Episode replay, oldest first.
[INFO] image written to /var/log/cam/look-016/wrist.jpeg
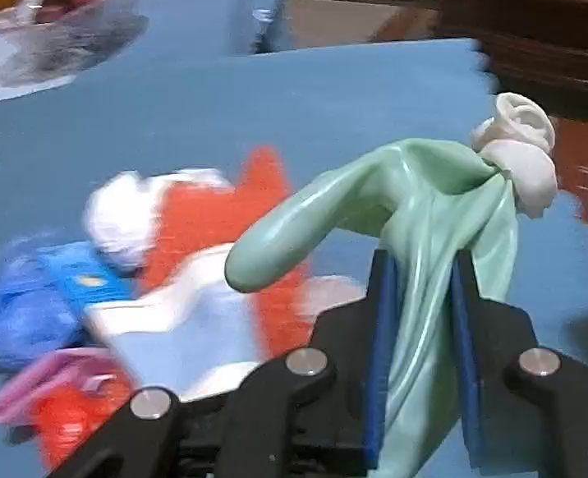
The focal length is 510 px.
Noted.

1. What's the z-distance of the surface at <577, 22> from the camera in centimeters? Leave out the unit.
103.8
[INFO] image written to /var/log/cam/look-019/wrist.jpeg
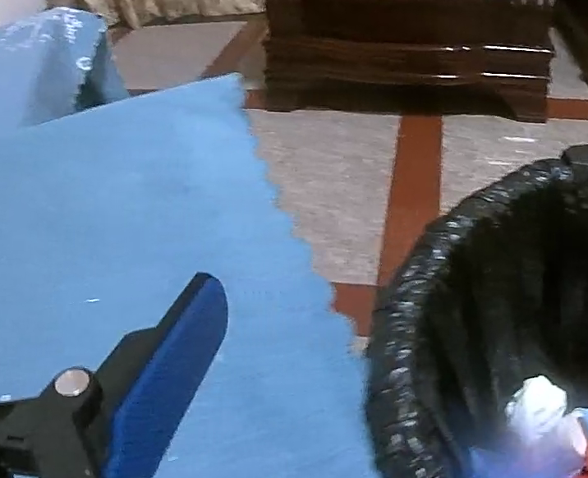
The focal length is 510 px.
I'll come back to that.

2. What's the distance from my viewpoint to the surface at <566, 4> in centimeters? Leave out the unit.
149.8
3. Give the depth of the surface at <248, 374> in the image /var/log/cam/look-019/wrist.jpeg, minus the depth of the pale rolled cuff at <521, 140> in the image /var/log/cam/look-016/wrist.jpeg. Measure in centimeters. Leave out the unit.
13.9
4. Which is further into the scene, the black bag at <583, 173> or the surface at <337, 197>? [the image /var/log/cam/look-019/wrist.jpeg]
surface at <337, 197>
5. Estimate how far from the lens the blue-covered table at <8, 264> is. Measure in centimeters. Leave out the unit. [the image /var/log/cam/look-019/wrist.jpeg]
38.6
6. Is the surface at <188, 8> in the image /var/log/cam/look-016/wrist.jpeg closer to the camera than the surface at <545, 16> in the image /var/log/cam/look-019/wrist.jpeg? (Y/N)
Y.
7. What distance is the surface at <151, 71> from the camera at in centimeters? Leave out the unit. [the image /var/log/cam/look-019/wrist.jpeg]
180.3
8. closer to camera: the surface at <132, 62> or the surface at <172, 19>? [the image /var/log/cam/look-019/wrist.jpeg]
surface at <132, 62>
